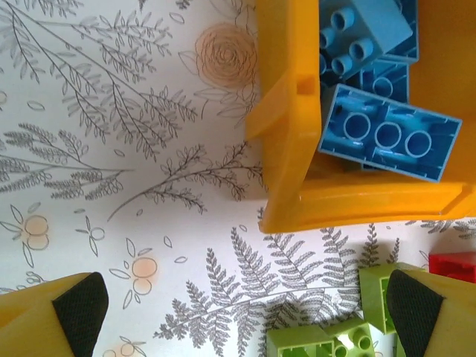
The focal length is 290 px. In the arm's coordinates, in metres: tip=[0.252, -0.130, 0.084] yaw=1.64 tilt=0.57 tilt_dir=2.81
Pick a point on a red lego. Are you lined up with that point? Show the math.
Red lego: at (453, 265)
Going straight down, the gripper lands at: (214, 249)
Offset right in the picture ≈ 0.145 m
Offset up in the picture ≈ -0.015 m
Picture right, in the arm's axes = (cos(yaw), sin(yaw)) = (cos(1.64), sin(1.64)) = (-0.069, 0.998)
Picture up, in the arm's axes = (-sin(yaw), cos(yaw)) = (-0.998, -0.069)
Move = offset right × picture right + offset up × picture up = 0.145 × (-0.069, 0.998) + (-0.015) × (-0.998, -0.069) = (0.005, 0.146) m
Target = tip + move = (0.252, -0.130) + (0.005, 0.146) = (0.257, 0.016) m
Length of the move = √(0.005² + 0.146²) = 0.146 m
Lined up (within 0.02 m)? 0.146 ≥ 0.02, so no
